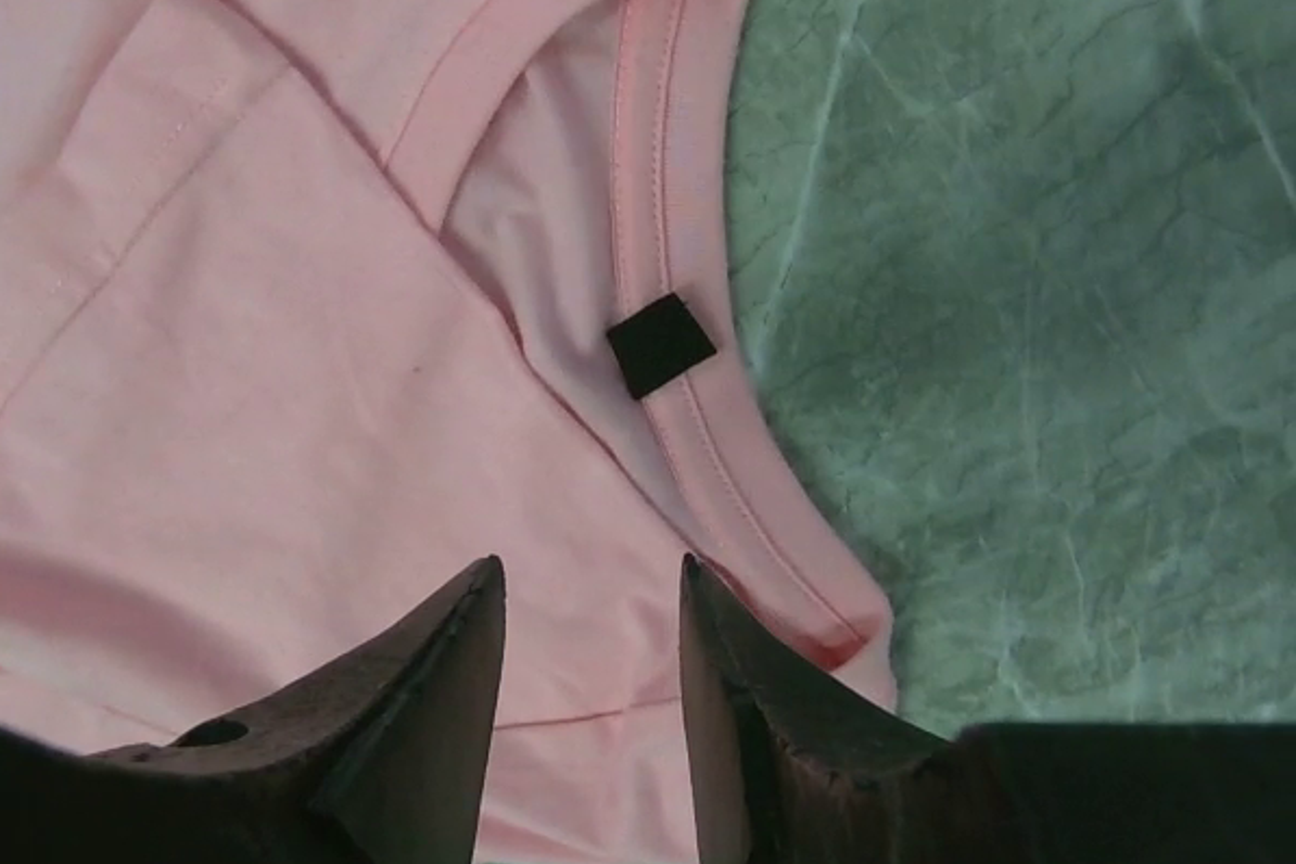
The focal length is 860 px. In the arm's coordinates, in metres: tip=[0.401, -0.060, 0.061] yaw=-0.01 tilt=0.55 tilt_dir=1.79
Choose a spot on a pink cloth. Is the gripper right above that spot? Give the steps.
Pink cloth: at (281, 239)
Where the gripper would land: (626, 489)
Offset right in the picture ≈ -0.076 m
Offset up in the picture ≈ 0.054 m
Picture right, in the arm's axes = (cos(yaw), sin(yaw)) = (cos(-0.01), sin(-0.01)) = (1.000, -0.010)
Picture up, in the arm's axes = (-sin(yaw), cos(yaw)) = (0.010, 1.000)
Move = offset right * picture right + offset up * picture up = -0.076 * (1.000, -0.010) + 0.054 * (0.010, 1.000) = (-0.075, 0.055) m
Goal = tip + move = (0.401, -0.060) + (-0.075, 0.055) = (0.326, -0.005) m
Distance to move = sqrt((-0.075)^2 + 0.055^2) = 0.093 m
Lined up (within 0.02 m)? 0.093 >= 0.02, so no
